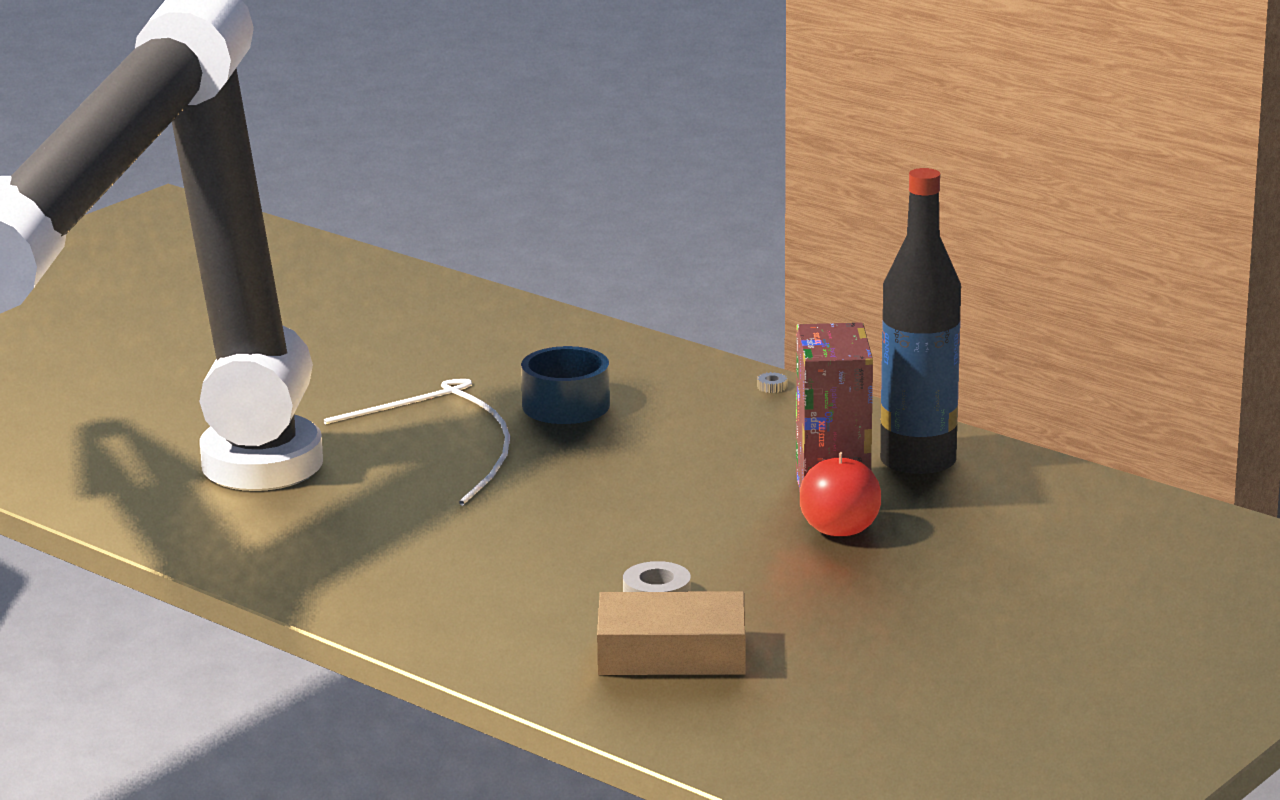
Question: Find the depth of the gear at <772, 382>.
A: 186 cm
B: 338 cm
C: 614 cm
Answer: B

Question: Could you estimate how far the box at <671, 633> is from the camera?
A: 281 cm
B: 29 cm
C: 62 cm
D: 132 cm
Answer: A

Question: Say the depth of the bottle at <920, 341>.
A: 506 cm
B: 314 cm
Answer: B

Question: how about the surface at <563, 377>, is it farther than 200 cm from the camera
A: Yes
B: No
Answer: A

Question: Can you measure the bottle at <920, 341> to the gear at <772, 382>?
A: 28 cm
B: 58 cm
Answer: A

Question: Distance from camera: which is greater, the surface at <580, 391> or the surface at <651, 603>?
A: the surface at <580, 391>
B: the surface at <651, 603>
Answer: A

